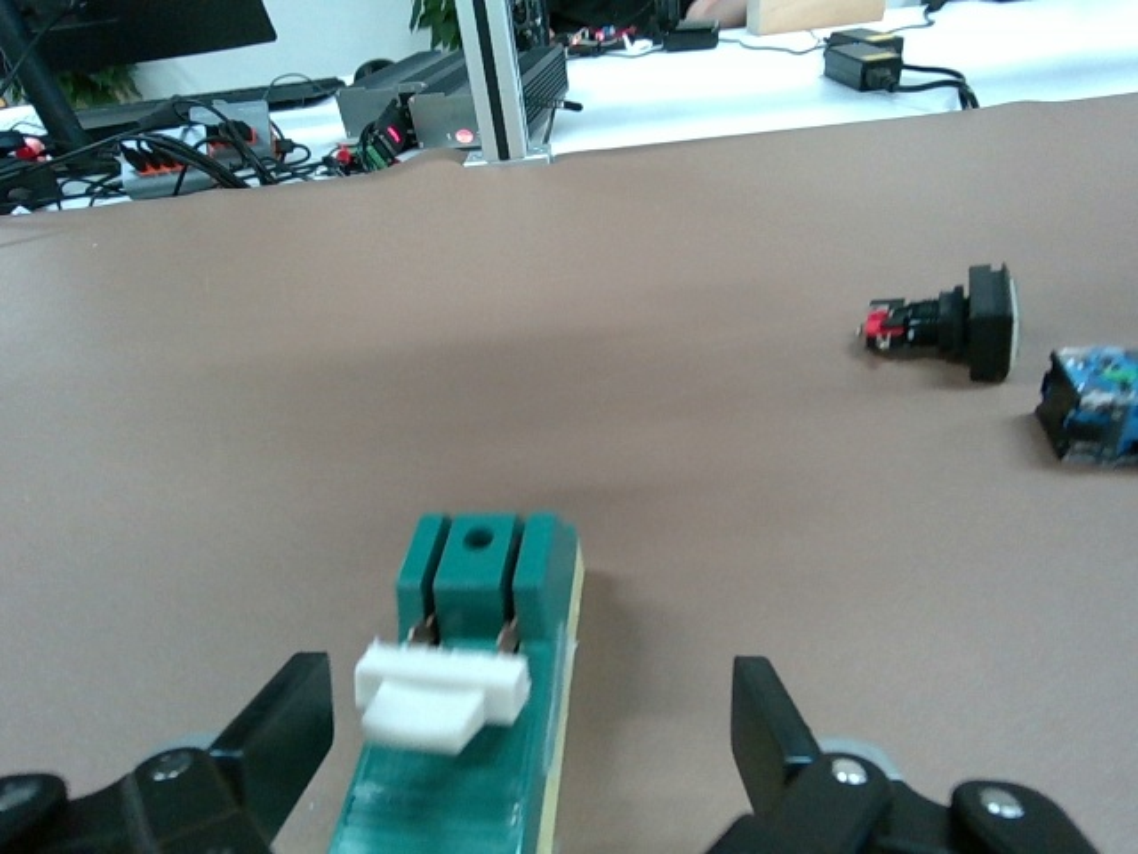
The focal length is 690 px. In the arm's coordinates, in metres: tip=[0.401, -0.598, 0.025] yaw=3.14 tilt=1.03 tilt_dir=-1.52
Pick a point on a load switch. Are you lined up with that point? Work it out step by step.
Load switch: pixel (475, 625)
Where the gripper would land, going straight down: (534, 707)
Error right in the picture ~ -0.016 m
Error up in the picture ~ 0.022 m
Picture right, in the arm's axes = (cos(yaw), sin(yaw)) = (cos(3.14), sin(3.14)) = (-1.000, 0.002)
Picture up, in the arm's axes = (-sin(yaw), cos(yaw)) = (-0.002, -1.000)
Move = error right * picture right + error up * picture up = -0.016 * (-1.000, 0.002) + 0.022 * (-0.002, -1.000) = (0.016, -0.022) m
Target = tip + move = (0.401, -0.598) + (0.016, -0.022) = (0.417, -0.620) m
Length of the move = sqrt(0.016**2 + (-0.022)**2) = 0.027 m
Lined up (within 0.02 m)? 0.027 >= 0.02, so no
